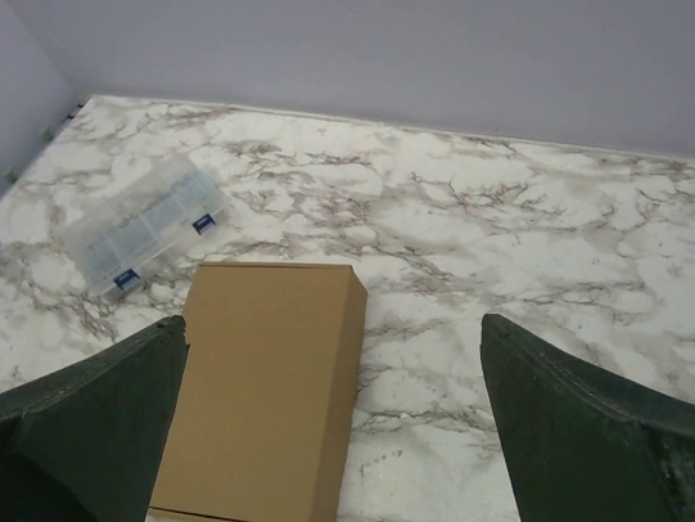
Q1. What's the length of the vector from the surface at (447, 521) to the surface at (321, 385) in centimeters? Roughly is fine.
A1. 16

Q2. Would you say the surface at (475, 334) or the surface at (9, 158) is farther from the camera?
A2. surface at (9, 158)

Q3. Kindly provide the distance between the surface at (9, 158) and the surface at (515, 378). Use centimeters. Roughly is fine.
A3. 101

